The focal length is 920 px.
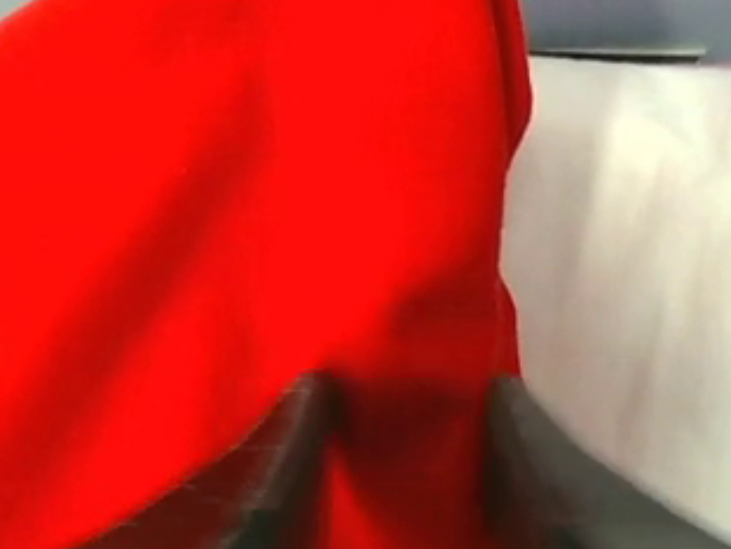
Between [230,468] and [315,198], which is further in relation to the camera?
[315,198]

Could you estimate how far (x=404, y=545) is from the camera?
5.56 inches

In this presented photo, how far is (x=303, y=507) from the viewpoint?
0.101 metres

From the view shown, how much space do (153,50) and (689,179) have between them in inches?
4.16

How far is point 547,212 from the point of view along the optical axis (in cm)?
18.8

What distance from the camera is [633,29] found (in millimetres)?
282

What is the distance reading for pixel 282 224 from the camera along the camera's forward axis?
152mm

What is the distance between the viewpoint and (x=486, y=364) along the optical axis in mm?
143

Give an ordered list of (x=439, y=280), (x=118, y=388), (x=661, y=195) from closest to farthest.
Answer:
(x=439, y=280), (x=118, y=388), (x=661, y=195)

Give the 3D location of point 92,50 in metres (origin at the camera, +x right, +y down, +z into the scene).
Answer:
(-0.046, -0.038, 0.159)

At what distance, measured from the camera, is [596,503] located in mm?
91

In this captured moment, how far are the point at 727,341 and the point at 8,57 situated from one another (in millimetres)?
142

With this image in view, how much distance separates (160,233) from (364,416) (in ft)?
0.155

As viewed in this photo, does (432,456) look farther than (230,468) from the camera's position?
Yes

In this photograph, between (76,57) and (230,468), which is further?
(76,57)

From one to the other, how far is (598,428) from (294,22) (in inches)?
3.67

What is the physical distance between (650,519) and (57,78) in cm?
12.5

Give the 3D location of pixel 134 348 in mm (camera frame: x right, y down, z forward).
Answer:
(-39, 13, 159)

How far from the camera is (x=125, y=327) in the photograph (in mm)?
159

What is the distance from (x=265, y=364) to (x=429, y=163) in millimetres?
44

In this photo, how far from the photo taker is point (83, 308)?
0.525 feet

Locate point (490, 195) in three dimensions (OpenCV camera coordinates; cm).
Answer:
(1.9, -1.2, 13.7)

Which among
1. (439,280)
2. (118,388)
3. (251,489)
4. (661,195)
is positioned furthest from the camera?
(661,195)
